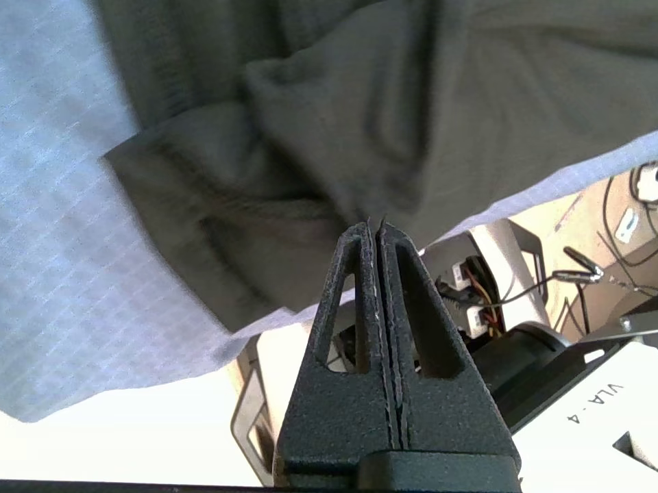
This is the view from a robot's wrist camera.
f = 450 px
Between the spot at (x=441, y=266) and the spot at (x=136, y=258), which is nearer the lens? -> the spot at (x=136, y=258)
Between the spot at (x=566, y=211) and the spot at (x=174, y=213), which is nearer the lens? -> the spot at (x=174, y=213)
Between the spot at (x=551, y=418) and the spot at (x=306, y=196), which is nearer the lens? -> the spot at (x=306, y=196)
Tell me the distance from the camera to the spot at (x=183, y=46). -> 0.132 m
Say how far the spot at (x=441, y=266) is from the spot at (x=174, y=213). -> 0.565 m
